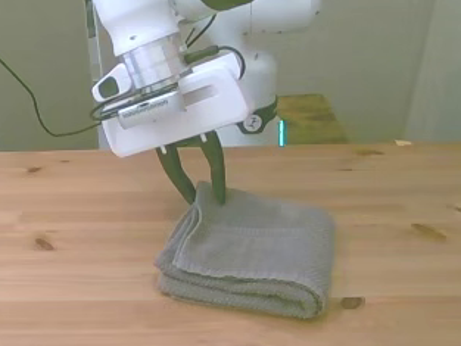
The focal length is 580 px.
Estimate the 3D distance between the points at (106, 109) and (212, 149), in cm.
14.7
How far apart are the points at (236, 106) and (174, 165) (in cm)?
12.2
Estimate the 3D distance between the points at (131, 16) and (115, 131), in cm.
15.8
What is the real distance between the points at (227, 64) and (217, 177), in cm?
14.5
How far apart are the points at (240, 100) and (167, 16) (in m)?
0.13
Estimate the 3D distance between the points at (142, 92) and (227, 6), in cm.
14.6
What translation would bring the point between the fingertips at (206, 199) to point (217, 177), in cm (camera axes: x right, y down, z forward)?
1.1, -2.9, -3.1
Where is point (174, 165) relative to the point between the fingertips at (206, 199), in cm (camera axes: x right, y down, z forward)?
-4.4, -4.5, -1.4
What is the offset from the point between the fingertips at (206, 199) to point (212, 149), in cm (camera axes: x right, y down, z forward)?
0.4, -6.4, -4.4
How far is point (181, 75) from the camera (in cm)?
70.5
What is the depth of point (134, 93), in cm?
73.3
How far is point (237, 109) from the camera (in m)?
0.69
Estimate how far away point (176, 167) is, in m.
0.76
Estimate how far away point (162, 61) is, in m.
0.69
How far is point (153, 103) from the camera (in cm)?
73.5
